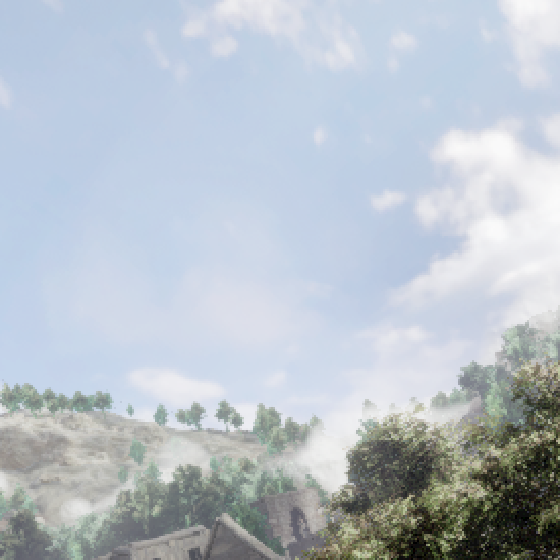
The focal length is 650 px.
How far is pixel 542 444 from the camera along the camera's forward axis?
9.72m

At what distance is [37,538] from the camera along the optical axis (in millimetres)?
71896

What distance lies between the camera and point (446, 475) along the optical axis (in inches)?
709

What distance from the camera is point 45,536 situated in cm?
7112

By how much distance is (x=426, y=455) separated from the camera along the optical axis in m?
17.9

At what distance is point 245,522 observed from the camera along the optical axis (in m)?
42.8

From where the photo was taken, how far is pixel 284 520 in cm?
5721

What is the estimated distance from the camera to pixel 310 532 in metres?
57.9

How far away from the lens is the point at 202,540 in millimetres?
37499
